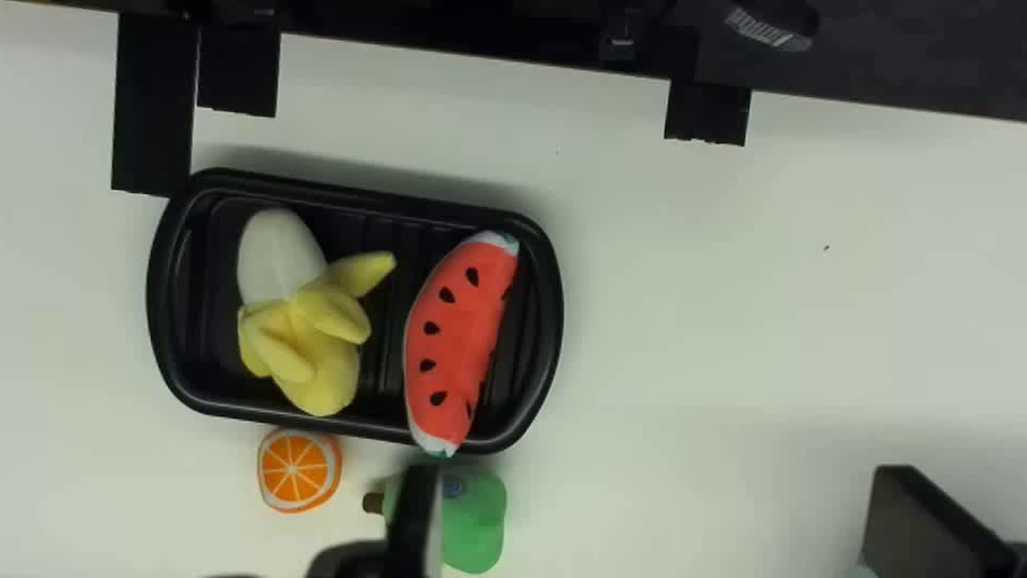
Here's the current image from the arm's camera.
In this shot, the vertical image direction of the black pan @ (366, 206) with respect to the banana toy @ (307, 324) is up.
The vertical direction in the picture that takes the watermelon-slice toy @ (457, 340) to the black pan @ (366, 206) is up.
